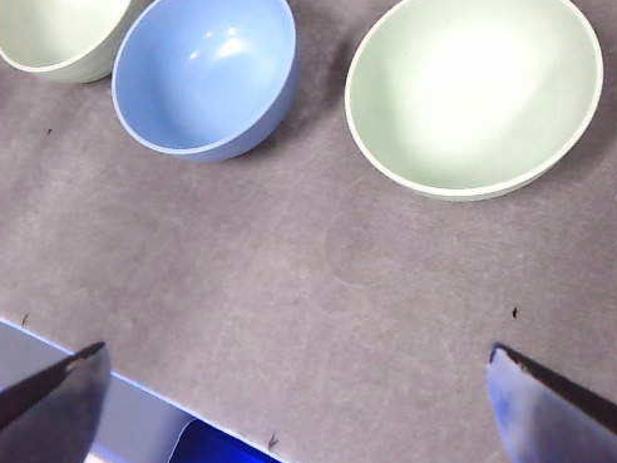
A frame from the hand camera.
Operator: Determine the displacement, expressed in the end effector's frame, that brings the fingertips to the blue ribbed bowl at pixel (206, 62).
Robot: left 7.2 centimeters; up 4.8 centimeters; forward 34.3 centimeters
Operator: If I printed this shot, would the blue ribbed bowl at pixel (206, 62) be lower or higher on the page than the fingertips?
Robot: higher
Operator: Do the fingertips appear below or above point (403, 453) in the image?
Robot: above
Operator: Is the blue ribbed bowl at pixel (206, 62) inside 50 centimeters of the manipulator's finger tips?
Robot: yes
